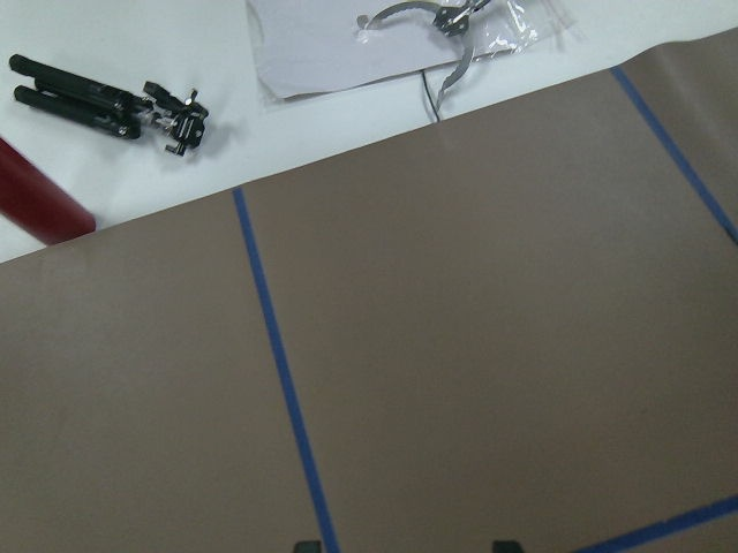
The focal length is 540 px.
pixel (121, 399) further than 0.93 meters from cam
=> no
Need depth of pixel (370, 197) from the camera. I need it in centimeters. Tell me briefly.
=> The distance from the camera to pixel (370, 197) is 49.3 centimeters.
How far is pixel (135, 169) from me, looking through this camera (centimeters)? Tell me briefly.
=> In this image, the depth of pixel (135, 169) is roughly 55.0 centimeters.
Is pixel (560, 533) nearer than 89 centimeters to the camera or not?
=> yes
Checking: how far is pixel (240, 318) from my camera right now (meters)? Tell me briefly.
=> Pixel (240, 318) sits 0.452 meters from the camera.
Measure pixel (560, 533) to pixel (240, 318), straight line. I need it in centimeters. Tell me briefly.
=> Straight-line distance, pixel (560, 533) to pixel (240, 318): 29.2 centimeters.
